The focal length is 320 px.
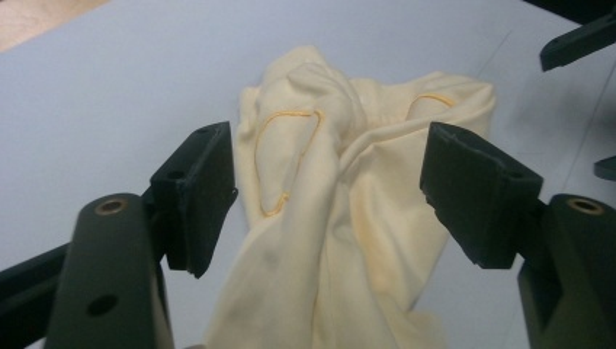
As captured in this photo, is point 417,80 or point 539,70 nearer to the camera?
point 417,80

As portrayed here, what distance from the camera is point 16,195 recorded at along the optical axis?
0.187 m

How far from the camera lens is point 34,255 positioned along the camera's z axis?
17.1 cm

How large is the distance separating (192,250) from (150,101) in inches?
7.28

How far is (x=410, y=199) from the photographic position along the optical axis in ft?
0.659

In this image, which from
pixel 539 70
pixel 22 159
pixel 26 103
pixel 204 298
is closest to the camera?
pixel 204 298

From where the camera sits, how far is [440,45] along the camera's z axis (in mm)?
285

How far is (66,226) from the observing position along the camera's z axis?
18.0 cm

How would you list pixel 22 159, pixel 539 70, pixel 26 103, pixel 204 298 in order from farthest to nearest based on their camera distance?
pixel 539 70 → pixel 26 103 → pixel 22 159 → pixel 204 298

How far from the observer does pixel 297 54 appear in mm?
251

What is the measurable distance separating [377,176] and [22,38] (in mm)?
329

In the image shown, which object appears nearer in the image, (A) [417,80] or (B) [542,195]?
(B) [542,195]

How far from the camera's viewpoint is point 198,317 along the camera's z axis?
0.532 feet

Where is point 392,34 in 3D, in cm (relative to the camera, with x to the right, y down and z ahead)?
(7.9, -12.8, 28.8)

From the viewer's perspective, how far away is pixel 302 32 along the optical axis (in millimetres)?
277

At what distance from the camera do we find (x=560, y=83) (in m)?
0.273

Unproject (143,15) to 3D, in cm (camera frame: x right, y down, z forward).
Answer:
(-14.3, -13.8, 27.2)

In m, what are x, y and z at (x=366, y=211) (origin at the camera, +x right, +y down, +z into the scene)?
(0.038, 0.023, 0.196)

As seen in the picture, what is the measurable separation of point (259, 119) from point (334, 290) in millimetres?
117

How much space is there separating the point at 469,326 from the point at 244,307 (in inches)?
4.84

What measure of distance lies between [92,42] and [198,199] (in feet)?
0.827

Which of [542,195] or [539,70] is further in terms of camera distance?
[539,70]
